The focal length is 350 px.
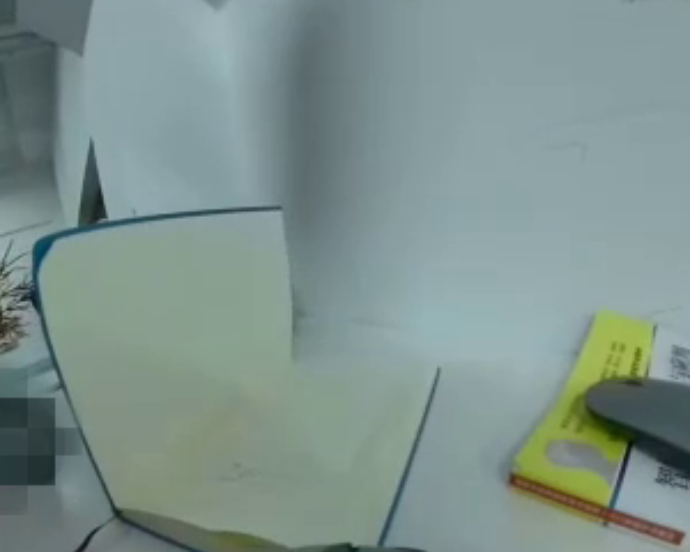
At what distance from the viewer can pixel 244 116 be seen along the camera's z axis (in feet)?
1.871

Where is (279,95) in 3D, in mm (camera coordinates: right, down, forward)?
(-92, -261, 495)

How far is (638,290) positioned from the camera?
22.1 centimetres

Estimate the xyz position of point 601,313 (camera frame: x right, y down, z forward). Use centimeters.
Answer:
(20.5, 2.0, 24.2)

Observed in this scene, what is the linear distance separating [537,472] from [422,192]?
0.940 feet

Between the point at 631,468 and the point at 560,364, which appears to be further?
the point at 560,364

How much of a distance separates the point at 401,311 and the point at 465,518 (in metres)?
0.283

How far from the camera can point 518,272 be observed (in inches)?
11.59

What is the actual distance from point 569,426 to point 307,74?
1.563ft

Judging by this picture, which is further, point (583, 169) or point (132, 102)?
point (132, 102)

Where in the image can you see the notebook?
(217, 394)

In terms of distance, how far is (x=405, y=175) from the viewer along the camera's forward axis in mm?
368

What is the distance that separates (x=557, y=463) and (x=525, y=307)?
186 mm

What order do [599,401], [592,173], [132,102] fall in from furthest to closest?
1. [132,102]
2. [592,173]
3. [599,401]

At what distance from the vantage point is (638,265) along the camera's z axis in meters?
0.220

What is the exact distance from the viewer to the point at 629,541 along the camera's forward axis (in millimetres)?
88

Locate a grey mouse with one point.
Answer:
(686, 433)

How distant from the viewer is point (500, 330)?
31.5 cm

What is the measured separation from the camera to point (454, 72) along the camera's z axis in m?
0.305
